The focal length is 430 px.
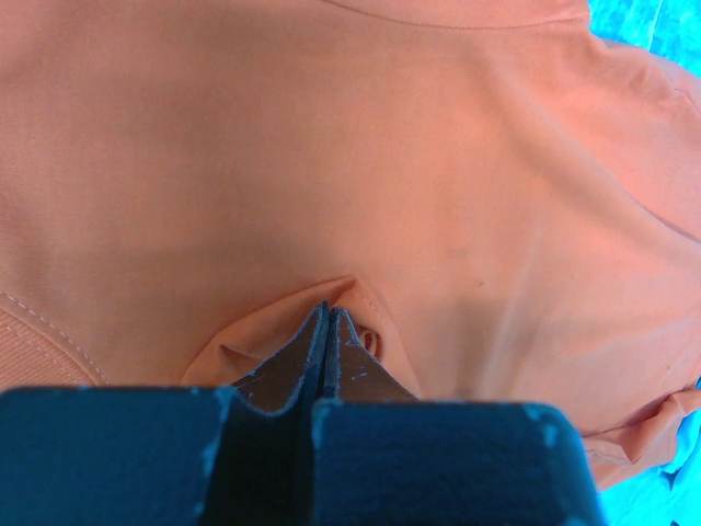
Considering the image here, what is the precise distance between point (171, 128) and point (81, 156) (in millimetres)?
24

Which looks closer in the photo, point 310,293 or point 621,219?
point 310,293

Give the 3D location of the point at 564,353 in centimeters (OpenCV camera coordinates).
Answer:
(14.3, 5.8, 28.3)

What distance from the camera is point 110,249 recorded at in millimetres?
122

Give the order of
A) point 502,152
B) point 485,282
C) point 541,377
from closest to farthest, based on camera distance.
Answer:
point 502,152 < point 485,282 < point 541,377

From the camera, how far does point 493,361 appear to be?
0.797 ft

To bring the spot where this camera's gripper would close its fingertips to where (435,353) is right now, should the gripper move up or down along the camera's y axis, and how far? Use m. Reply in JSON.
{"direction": "down", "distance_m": 0.026}

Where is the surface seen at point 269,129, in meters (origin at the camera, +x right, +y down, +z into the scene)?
(-0.024, -0.042, 0.133)

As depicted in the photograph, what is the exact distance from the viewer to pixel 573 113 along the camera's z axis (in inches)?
7.90

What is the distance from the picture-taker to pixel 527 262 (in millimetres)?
224

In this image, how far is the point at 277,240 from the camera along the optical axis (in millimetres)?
148

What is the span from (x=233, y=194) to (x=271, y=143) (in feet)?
0.065

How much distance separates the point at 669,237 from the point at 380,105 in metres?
0.265

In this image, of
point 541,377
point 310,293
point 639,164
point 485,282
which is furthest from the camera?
point 541,377

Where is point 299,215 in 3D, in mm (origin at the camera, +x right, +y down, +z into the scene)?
(-17, -17, 149)

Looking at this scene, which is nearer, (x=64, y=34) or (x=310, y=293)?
(x=64, y=34)

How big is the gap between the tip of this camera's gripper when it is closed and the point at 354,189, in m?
0.047

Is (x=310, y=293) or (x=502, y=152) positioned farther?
(x=502, y=152)

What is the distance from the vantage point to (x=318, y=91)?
13.6 centimetres

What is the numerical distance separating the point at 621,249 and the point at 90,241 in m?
0.289

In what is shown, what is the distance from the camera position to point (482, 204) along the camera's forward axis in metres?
0.192

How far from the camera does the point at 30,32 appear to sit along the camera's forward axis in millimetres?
98

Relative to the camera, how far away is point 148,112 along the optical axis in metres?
0.115

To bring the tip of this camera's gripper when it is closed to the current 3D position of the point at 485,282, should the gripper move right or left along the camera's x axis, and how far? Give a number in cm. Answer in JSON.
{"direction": "right", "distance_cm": 7.4}

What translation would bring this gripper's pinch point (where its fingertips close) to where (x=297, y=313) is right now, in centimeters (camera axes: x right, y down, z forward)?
(-1.3, 0.0, 0.5)

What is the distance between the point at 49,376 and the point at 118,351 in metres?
0.019

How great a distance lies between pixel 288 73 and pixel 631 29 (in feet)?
0.576
